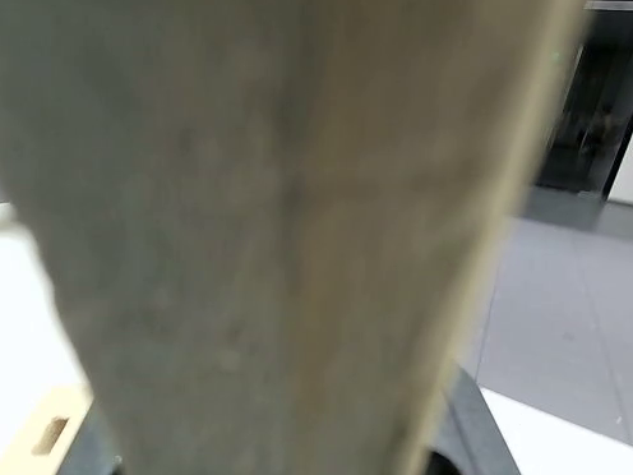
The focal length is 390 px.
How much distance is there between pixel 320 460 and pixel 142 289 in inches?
1.42

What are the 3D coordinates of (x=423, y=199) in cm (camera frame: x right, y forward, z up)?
(1.3, 4.8, 0.5)

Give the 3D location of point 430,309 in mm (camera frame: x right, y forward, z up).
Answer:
(15, 52, -10)

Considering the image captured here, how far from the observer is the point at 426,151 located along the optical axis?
0.151 ft

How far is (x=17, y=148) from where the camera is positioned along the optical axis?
0.135ft

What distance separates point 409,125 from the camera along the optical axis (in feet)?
0.146

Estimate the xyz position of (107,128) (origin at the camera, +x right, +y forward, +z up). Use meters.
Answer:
(-0.023, 0.041, 0.012)

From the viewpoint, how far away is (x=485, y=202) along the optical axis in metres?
0.050

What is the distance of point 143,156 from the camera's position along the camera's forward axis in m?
0.042

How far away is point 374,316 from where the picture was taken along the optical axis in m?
0.051

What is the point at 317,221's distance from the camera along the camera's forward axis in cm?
4.6

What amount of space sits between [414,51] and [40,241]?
0.048 metres

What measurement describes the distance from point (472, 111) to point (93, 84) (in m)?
0.042

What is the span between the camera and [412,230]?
49 mm

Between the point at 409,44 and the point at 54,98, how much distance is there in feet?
0.125

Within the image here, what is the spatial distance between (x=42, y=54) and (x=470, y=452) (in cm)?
7.6

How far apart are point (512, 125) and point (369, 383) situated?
1.48 inches

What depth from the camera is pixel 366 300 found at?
5.0cm
